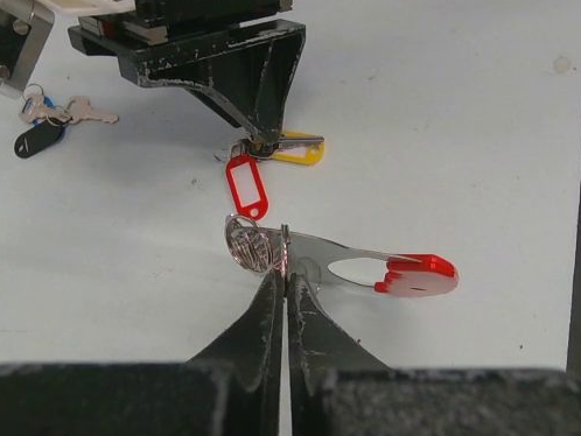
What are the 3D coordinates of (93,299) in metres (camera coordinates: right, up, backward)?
(-0.138, -0.057, -0.318)

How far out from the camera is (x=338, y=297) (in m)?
0.28

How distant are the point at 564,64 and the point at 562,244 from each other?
119mm

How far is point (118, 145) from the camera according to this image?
352 millimetres

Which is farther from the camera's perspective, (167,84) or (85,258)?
(85,258)

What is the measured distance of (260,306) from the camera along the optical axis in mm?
112

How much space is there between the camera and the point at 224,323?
291 mm

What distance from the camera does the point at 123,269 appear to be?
0.32 m

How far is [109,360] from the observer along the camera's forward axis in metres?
0.30

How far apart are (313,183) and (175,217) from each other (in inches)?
3.94

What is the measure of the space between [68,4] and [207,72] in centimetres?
6.6

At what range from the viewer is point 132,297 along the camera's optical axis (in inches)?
12.26

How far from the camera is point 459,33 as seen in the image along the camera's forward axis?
0.31m

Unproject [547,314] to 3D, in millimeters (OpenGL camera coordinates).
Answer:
(144, -54, -251)

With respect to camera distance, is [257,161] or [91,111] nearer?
[257,161]

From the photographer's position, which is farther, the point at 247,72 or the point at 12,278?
the point at 12,278

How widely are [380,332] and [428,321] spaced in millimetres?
29
